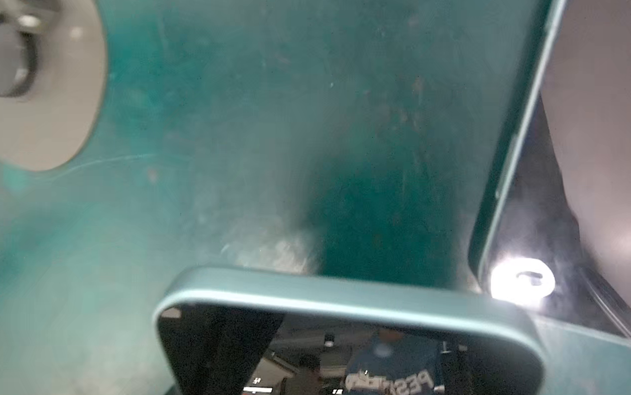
Report the depth value at point (549, 388).
12.0 cm
Report the depth value at point (569, 298).
10.8 cm
Report the depth value at point (367, 13).
10.6 cm
Report the depth value at point (58, 103).
14.0 cm
Report the depth value at point (259, 182).
12.9 cm
Report the depth value at point (598, 392).
11.6 cm
distance from camera to point (318, 19)?
11.0 cm
Can you estimate how far point (598, 392) is from point (569, 298)?
3.9 cm
